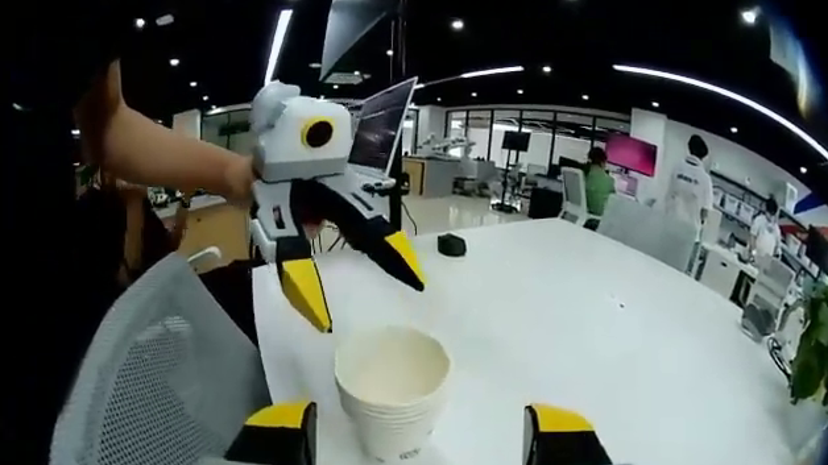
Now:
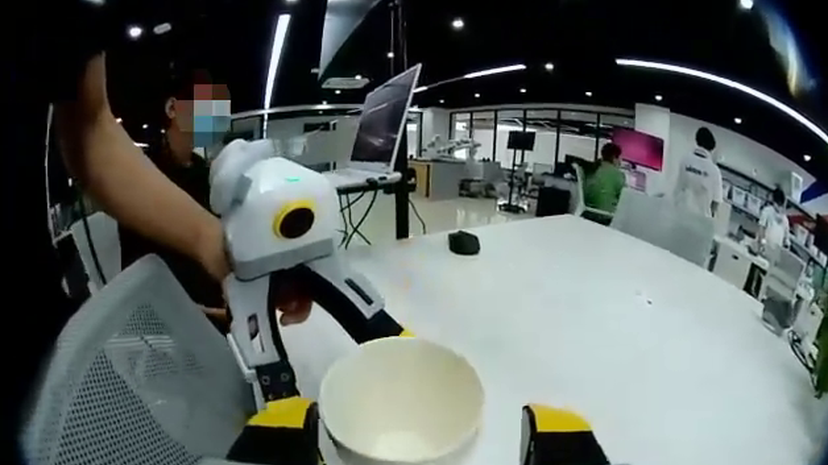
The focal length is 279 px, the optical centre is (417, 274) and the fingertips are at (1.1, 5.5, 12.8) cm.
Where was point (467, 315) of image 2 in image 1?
[452, 311]
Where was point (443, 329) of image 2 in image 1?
[430, 325]
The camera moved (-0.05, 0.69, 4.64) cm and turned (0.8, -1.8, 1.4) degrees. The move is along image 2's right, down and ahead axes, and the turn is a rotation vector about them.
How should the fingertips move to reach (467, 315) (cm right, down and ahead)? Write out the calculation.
Same point in image 1: (452, 311)
Lens distortion: small
Corrected for the turn = (452, 311) rotated by (-0.8, 1.8, -1.4) degrees = (462, 314)
Parallax in x = 462 − 467 = -5 px, too small to triangulate
Depth ≈ 37.1 cm
Right of the camera ≈ 6.8 cm
Down from the camera ≈ 5.6 cm
Offset = (right, down, depth) − fingertips = (6.8, 5.6, 37.1) − (1.1, 5.5, 12.8) = (5.7, 0.1, 24.3) cm
Between the fingers? no
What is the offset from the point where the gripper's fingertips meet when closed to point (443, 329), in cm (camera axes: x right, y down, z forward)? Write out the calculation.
Same point in image 1: (430, 325)
Lens distortion: small
Corrected for the turn = (430, 325) rotated by (-0.8, 1.8, -1.4) degrees = (440, 329)
Parallax in x = 440 − 443 = -3 px, too small to triangulate
Depth ≈ 34.2 cm
Right of the camera ≈ 3.3 cm
Down from the camera ≈ 7.0 cm
Offset = (right, down, depth) − fingertips = (3.3, 7.0, 34.2) − (1.1, 5.5, 12.8) = (2.2, 1.5, 21.4) cm
Between the fingers? no
